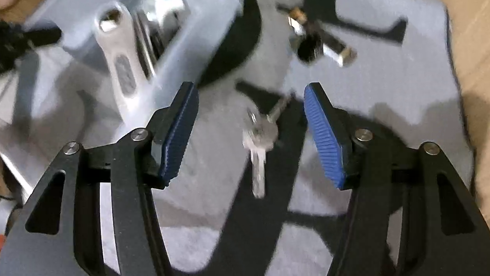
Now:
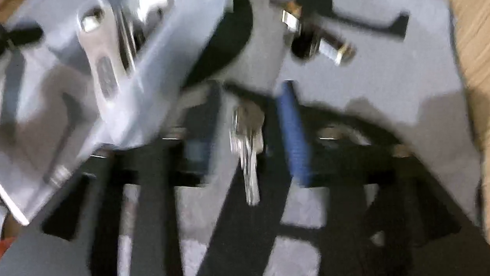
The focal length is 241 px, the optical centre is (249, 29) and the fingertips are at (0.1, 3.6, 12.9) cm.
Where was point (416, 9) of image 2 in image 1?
[414, 14]
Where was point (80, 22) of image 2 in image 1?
[98, 24]
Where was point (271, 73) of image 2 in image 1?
[279, 74]
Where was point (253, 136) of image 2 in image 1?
[262, 133]
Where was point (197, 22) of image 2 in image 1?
[211, 26]
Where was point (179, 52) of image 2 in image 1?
[194, 53]
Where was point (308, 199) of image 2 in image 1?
[312, 189]
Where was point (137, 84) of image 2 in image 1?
[155, 83]
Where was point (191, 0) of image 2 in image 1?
[205, 5]
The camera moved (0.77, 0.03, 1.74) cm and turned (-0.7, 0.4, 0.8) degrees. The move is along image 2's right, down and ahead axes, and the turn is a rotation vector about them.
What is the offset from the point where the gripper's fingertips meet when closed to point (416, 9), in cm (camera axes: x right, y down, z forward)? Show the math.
Match in image 1: (414, 14)
Lens distortion: too large to triangulate
Depth by eye ≈ 25.3 cm
Right of the camera ≈ 21.3 cm
Down from the camera ≈ -2.5 cm
Offset = (right, down, depth) − fingertips = (21.3, -2.5, 25.3) − (0.1, 3.6, 12.9) = (21.2, -6.1, 12.4) cm
Between the fingers? no
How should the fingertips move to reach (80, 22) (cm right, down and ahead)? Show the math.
Match in image 1: (98, 24)
Lens distortion: too large to triangulate
Depth by eye ≈ 18.7 cm
Right of the camera ≈ -16.0 cm
Down from the camera ≈ -0.6 cm
Offset = (right, down, depth) − fingertips = (-16.0, -0.6, 18.7) − (0.1, 3.6, 12.9) = (-16.1, -4.2, 5.8) cm
Between the fingers? no
